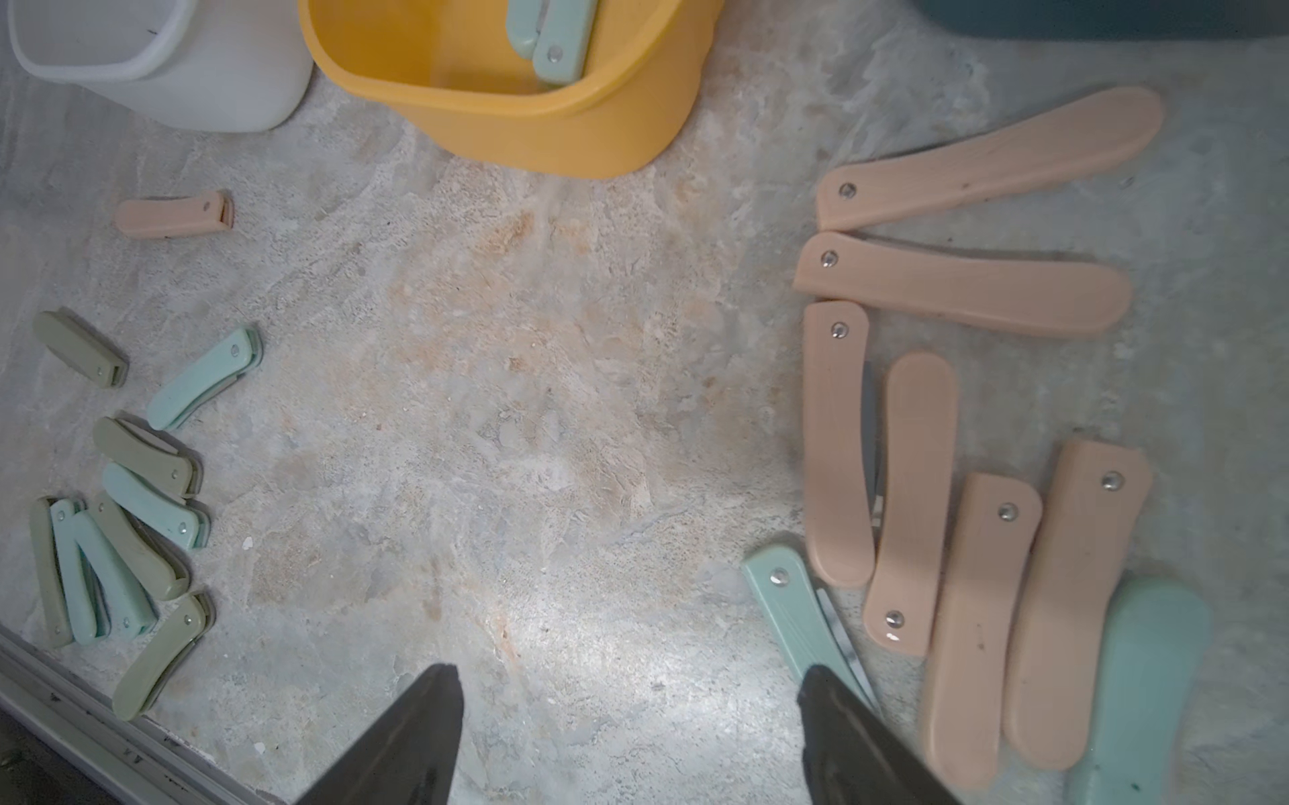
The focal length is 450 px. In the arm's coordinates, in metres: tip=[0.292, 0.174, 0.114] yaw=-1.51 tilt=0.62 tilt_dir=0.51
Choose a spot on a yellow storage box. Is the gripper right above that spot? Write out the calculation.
Yellow storage box: at (427, 57)
Going straight down, the gripper lands at: (700, 571)
Error right in the image ~ -0.138 m
Error up in the image ~ 0.240 m
Image right, in the arm's axes = (cos(yaw), sin(yaw)) = (cos(-1.51), sin(-1.51)) = (0.061, -0.998)
Image up, in the arm's axes = (-sin(yaw), cos(yaw)) = (0.998, 0.061)
Move = error right * image right + error up * image up = -0.138 * (0.061, -0.998) + 0.240 * (0.998, 0.061) = (0.231, 0.152) m
New position = tip + move = (0.292, 0.174) + (0.231, 0.152) = (0.523, 0.326) m
Distance to move = sqrt(0.231**2 + 0.152**2) = 0.277 m
Lined up (within 0.02 m)? 0.277 >= 0.02, so no
